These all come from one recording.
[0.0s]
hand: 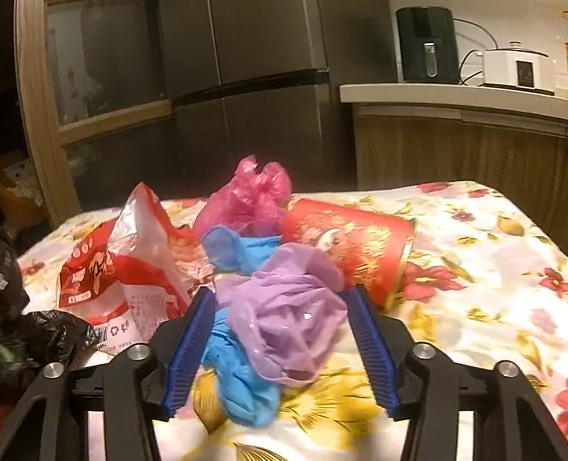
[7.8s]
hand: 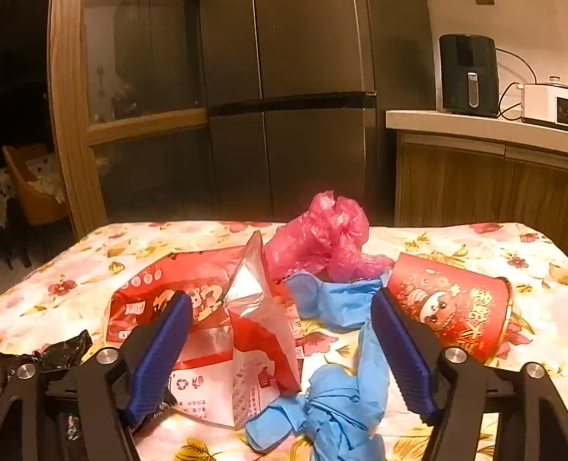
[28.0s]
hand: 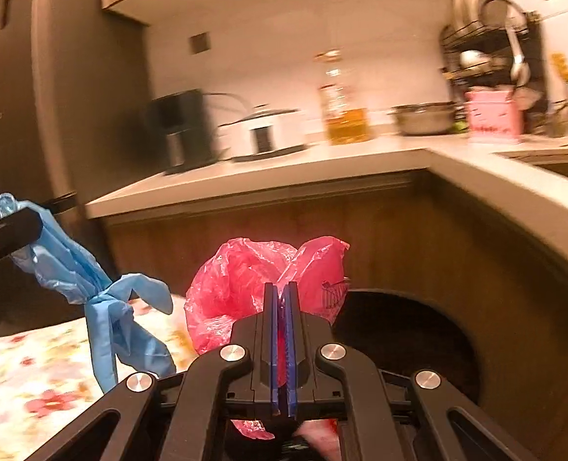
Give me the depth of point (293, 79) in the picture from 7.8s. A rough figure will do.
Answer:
about 813 mm
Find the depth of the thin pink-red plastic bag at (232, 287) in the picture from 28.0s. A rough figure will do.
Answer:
about 144 mm
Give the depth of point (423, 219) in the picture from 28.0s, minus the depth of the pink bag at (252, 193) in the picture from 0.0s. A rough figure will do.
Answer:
442 mm
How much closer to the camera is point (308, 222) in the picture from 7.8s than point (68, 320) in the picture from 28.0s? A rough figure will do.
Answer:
592 mm
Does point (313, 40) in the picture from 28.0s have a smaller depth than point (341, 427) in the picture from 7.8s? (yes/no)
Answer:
no
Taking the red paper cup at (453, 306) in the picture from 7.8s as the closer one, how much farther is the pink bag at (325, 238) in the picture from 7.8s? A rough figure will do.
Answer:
about 108 mm
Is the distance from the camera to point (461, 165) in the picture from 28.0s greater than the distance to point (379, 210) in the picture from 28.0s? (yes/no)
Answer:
no
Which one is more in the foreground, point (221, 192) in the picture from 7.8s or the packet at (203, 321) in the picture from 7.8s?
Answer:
the packet at (203, 321) in the picture from 7.8s
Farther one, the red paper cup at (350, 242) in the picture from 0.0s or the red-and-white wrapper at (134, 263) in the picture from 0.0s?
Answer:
the red paper cup
